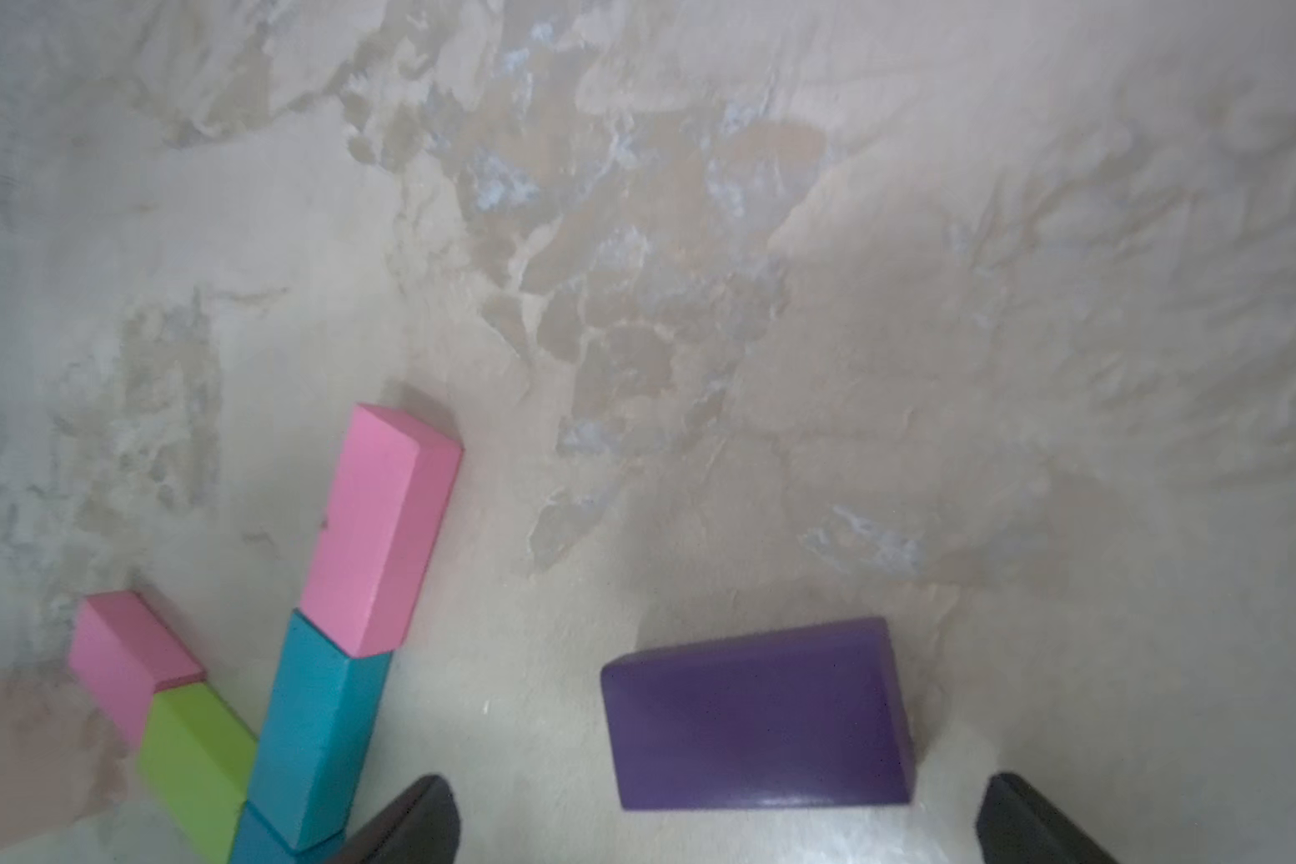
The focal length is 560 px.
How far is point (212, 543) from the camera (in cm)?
21.0
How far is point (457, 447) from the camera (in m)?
0.16
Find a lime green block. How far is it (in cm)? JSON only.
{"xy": [196, 752], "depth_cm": 18.7}
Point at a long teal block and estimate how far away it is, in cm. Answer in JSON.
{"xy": [329, 685], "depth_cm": 16.0}
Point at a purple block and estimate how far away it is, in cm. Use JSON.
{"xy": [752, 720], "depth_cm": 11.0}
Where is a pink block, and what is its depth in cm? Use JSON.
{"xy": [396, 460], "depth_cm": 15.0}
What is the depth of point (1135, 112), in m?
0.10
